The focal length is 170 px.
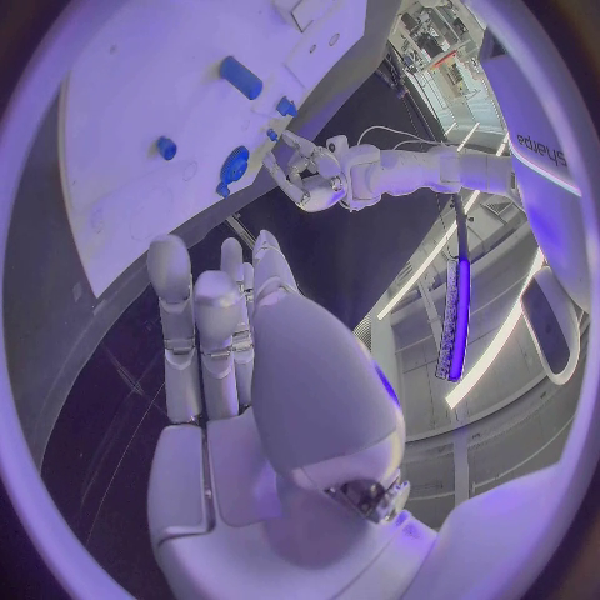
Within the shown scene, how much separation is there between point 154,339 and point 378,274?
53.78 inches

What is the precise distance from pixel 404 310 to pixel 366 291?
188.2cm

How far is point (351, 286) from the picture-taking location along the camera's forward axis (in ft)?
3.966

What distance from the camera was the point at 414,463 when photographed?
1249 millimetres

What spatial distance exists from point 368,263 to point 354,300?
0.265m

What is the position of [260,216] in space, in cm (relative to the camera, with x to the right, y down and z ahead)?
(-22.7, -44.1, 106.2)

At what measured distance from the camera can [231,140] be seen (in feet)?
0.634

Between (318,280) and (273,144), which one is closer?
(273,144)

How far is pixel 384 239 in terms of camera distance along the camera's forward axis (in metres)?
1.019

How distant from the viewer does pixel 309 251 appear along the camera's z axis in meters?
1.121

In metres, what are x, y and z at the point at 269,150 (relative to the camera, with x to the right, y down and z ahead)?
(-0.061, -0.285, 0.341)

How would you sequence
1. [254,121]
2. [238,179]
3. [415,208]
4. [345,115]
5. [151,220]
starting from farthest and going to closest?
[415,208], [345,115], [238,179], [254,121], [151,220]

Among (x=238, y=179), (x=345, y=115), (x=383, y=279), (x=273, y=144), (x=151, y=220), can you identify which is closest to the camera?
(x=151, y=220)

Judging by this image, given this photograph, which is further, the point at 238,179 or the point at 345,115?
the point at 345,115

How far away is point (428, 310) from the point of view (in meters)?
1.977

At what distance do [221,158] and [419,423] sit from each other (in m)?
2.891

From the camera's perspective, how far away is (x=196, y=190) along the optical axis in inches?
8.17

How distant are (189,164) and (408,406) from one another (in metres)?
2.929

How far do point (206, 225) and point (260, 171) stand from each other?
7.86 inches

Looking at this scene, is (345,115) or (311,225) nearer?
(345,115)

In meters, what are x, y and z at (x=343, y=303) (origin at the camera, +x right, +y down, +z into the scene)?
(0.376, 0.024, 1.280)

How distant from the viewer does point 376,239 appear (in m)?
1.027

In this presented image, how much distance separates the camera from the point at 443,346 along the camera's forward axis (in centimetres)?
44.9
